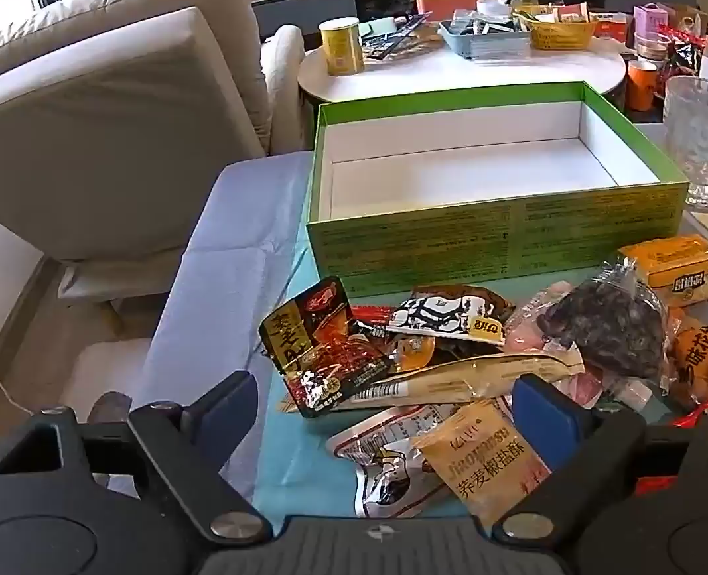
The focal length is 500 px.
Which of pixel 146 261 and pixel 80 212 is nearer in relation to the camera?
pixel 80 212

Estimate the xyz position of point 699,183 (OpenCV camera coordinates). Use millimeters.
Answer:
(299, -88, 351)

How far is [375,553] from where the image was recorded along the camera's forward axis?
58 millimetres

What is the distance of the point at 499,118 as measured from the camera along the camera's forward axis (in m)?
0.463

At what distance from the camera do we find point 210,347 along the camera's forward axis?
348 millimetres

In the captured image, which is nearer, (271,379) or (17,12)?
(271,379)

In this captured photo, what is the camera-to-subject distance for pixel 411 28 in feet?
3.403

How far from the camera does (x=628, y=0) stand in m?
1.998

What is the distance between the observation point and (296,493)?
0.841 ft

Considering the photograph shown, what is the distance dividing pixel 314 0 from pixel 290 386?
2.275m

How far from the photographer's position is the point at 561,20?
0.922m

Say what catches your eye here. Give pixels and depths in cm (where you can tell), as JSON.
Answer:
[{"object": "empty green box", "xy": [501, 232], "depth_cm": 31.5}, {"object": "clear glass mug", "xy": [706, 138]}, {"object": "yellow packet", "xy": [677, 264], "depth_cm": 27.2}, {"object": "beige sofa", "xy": [102, 99], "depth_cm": 55.4}, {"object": "dark bag", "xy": [612, 323], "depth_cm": 25.1}, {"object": "cluttered round coffee table", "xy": [470, 72], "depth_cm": 88.4}]

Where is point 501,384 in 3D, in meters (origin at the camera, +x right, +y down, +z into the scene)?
(0.077, 0.051, 0.250)

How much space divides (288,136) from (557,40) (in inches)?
24.73

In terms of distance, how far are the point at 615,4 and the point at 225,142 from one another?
239.6cm

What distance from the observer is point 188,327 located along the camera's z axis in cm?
36.6

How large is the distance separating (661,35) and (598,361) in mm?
1019

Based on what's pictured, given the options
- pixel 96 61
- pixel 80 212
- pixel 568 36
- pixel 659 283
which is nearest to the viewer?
pixel 659 283
